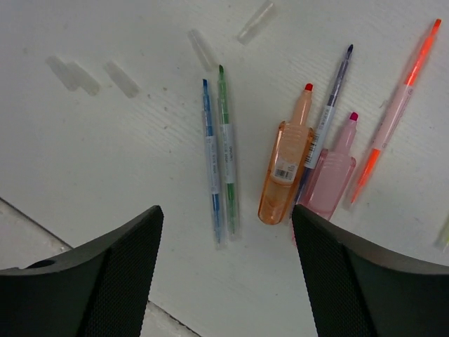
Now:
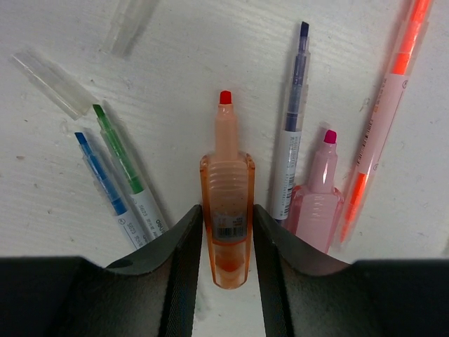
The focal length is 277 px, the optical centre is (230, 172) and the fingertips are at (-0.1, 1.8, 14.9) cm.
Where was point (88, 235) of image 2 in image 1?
[182, 148]
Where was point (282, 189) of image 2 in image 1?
[314, 145]
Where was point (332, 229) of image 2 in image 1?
[344, 184]
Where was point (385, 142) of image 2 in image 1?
[394, 131]
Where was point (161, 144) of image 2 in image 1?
[247, 100]
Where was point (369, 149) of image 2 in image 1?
[382, 132]
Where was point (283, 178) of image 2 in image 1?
[317, 138]
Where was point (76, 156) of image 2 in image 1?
[196, 94]
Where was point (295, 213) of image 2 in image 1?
[320, 165]
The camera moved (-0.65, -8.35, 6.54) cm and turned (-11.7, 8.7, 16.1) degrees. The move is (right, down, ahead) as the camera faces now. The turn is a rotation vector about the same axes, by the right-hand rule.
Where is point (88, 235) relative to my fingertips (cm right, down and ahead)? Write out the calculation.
In image 1: (182, 148)
Lens distortion: small
With the camera's turn undone = (182, 148) rotated by (11.7, -8.7, -16.1) degrees = (121, 109)
Parallax in y = 109 − 235 = -126 px
Pixels from centre = 109 − 172 = -63 px
Depth = (focal length × move down − pixels from centre × move ahead) / parallax = (277 × (-8.35) − (-63) × 6.54) / (-126) = (-2312.95 − (-412.02)) / (-126) = -1900.93 / (-126) = 15.1 cm
Right of the camera = (x − centre x) × depth / focal length = (88 − 230) × 15.1 / 277 = -7.7 cm
Down from the camera = (y − centre y) × depth / focal length = (235 − 172) × 15.1 / 277 = 3.4 cm
From the fingertips = (right, down, depth) − fingertips = (-7.7, 3.4, 15.1) − (-0.1, 1.8, 14.9) = (-7.6, 1.6, 0.2) cm
If I closed now, would that point be between the fingertips? no
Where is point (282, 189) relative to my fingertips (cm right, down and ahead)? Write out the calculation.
In image 1: (314, 145)
Lens distortion: small
With the camera's turn undone = (314, 145) rotated by (11.7, -8.7, -16.1) degrees = (254, 71)
Parallax in y = 71 − 189 = -118 px
Pixels from centre = 71 − 172 = -101 px
Depth = (focal length × move down − pixels from centre × move ahead) / parallax = (277 × (-8.35) − (-101) × 6.54) / (-118) = (-2312.95 − (-660.54)) / (-118) = -1652.41 / (-118) = 14.0 cm
Right of the camera = (x − centre x) × depth / focal length = (282 − 230) × 14.0 / 277 = 2.6 cm
Down from the camera = (y − centre y) × depth / focal length = (189 − 172) × 14.0 / 277 = 0.9 cm
From the fingertips = (right, down, depth) − fingertips = (2.6, 0.9, 14.0) − (-0.1, 1.8, 14.9) = (2.7, -0.9, -0.9) cm
If I closed now, would that point be between the fingertips? maybe
